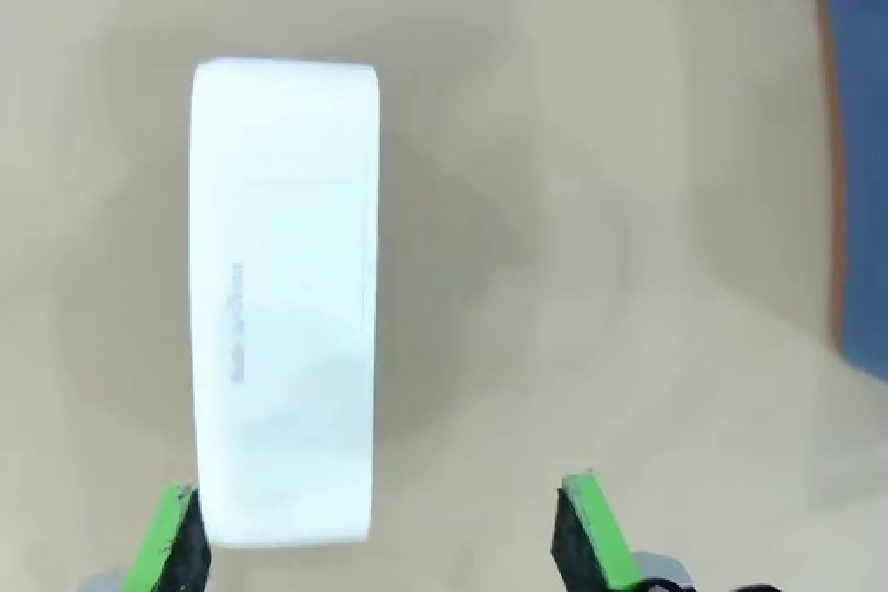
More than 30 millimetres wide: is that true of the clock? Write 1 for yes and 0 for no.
1
